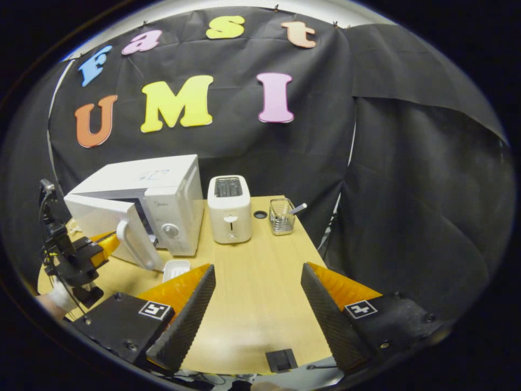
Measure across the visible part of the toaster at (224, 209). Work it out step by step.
Physical size ≈ 11.5 cm
Edges: (209, 211), (250, 208)
Size in the image = sqrt((250 - 209)^2 + (211 - 208)^2) = 41 px
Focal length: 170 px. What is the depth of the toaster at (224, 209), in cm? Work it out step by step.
Depth = focal length * physical size / size in the image = 170 * 11.5 / 41 = 47.7 cm
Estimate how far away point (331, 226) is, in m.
1.158
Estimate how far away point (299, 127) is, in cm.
78.5
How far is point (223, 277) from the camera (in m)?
0.414
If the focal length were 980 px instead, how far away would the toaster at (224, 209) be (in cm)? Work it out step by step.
Depth = focal length * physical size / size in the image = 980 * 11.5 / 41 = 274.9 cm
